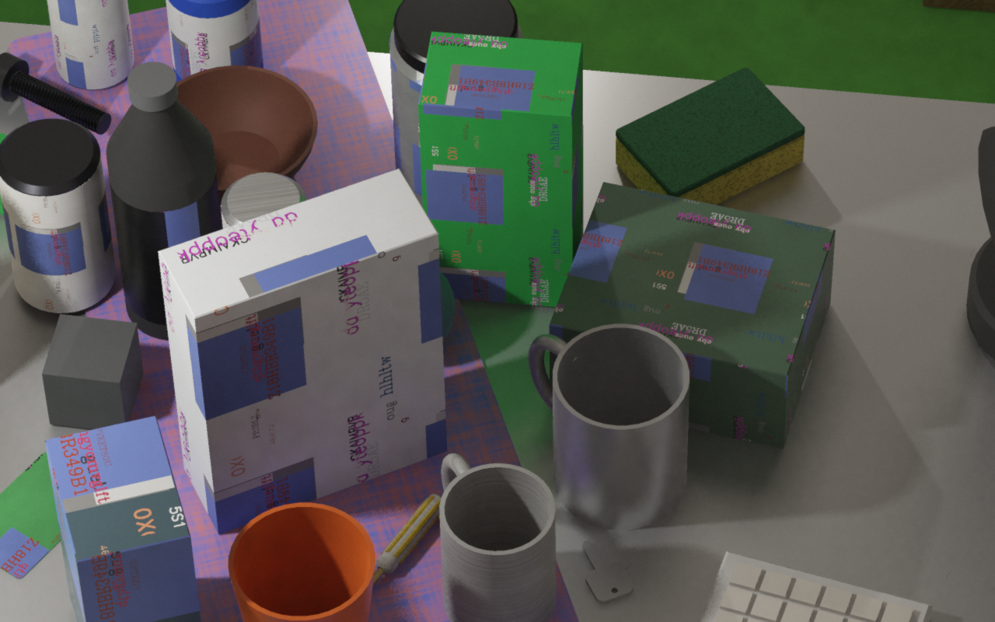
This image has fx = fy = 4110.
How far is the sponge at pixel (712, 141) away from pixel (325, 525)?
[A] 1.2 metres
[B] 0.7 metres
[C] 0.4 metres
C
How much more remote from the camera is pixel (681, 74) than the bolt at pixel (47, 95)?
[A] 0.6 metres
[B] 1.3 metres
B
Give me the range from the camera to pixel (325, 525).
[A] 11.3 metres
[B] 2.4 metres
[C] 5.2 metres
B
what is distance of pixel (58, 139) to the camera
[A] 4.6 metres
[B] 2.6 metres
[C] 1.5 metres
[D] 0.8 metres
B
